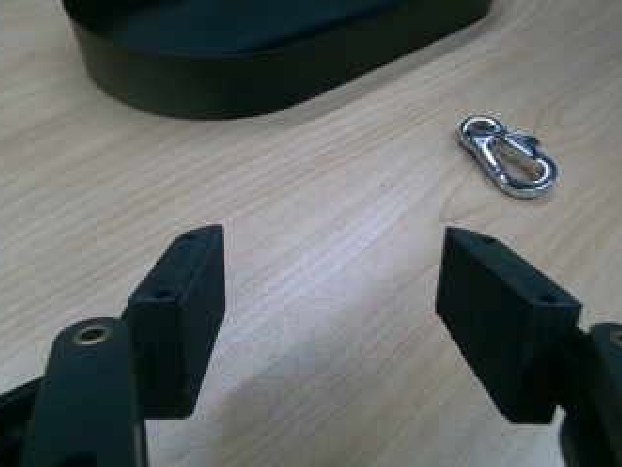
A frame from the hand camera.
Depth estimate for pixel (483, 327), please. In millimeters, please. No need to be exact. Digits only.
83
Depth estimate for pixel (245, 440), please. In millimeters, please. No need to be exact. Digits only.
110
Depth estimate for pixel (113, 127), please. In millimeters, please. No need to be exact. Digits only.
190
Depth estimate for pixel (133, 432), please. In millimeters, please. No need to be exact. Digits only.
47
